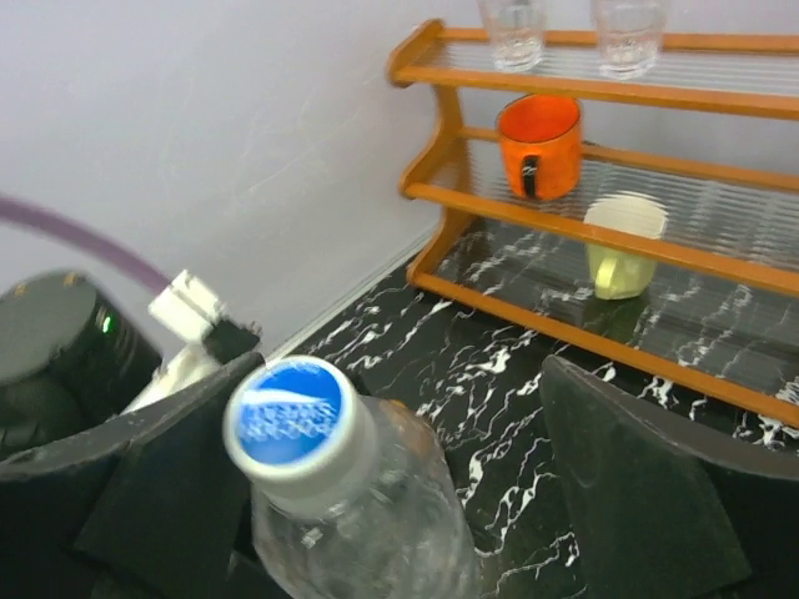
jaw tip to the bottle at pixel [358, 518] distance - 45 millimeters
lateral correction for the cap - Left: 20 millimeters
the cap distance from lens - 98 millimeters
